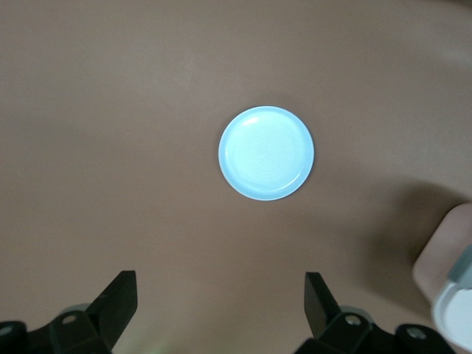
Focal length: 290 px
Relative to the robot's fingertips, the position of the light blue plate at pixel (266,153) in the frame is higher.
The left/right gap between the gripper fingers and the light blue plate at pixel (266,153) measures 6.6 cm right.
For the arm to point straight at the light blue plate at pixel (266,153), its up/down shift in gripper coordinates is 8.0 cm up.
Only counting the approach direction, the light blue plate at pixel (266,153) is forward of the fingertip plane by 41.9 cm.
